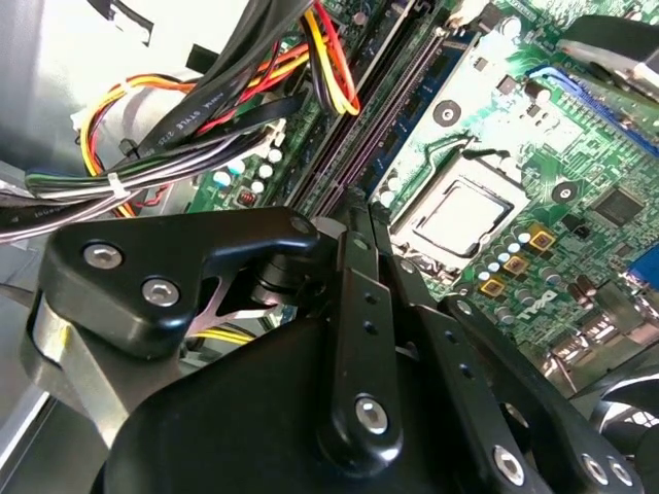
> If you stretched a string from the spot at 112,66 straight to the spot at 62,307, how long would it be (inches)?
6.1 in.
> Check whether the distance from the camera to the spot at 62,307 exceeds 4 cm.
Yes.
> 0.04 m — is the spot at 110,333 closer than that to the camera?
No.
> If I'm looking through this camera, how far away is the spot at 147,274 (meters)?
0.075 m.
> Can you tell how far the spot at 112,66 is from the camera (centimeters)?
18.5 cm.
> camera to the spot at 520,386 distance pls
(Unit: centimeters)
9.6 cm.
